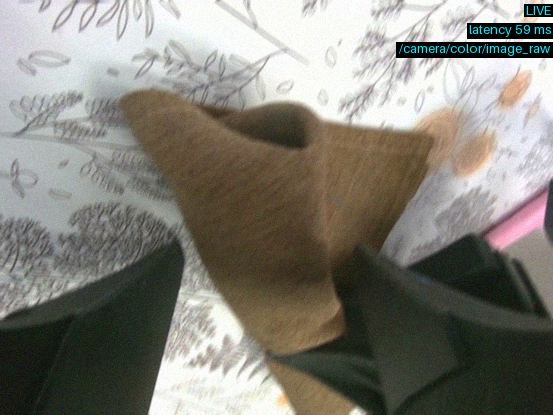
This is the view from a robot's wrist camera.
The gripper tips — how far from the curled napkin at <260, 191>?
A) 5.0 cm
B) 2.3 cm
A) 5.0 cm
